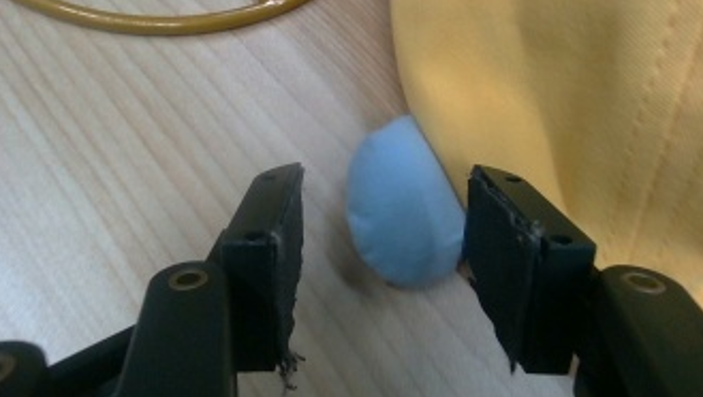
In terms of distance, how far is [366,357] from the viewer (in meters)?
0.12

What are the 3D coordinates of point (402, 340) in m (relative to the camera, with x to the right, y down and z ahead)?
(0.014, 0.038, 0.126)

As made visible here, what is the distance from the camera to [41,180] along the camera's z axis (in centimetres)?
12.0

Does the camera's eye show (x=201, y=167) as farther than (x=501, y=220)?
Yes

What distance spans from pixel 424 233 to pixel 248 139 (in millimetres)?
58

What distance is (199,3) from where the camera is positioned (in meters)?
0.15

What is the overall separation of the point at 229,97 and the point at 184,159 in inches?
0.94

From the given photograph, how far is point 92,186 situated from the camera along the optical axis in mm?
122

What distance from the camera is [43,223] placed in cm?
11.7

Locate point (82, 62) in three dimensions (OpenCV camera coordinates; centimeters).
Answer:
(-7.9, -4.0, 13.2)

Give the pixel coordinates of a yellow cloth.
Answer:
[612,56]

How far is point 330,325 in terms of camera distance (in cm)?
12.4

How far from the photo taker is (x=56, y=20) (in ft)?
0.44

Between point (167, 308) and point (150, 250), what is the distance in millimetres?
63

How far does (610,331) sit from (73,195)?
0.405 feet

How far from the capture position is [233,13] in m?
0.14

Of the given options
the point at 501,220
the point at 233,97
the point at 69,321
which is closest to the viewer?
the point at 501,220

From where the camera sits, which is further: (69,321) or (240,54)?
(240,54)
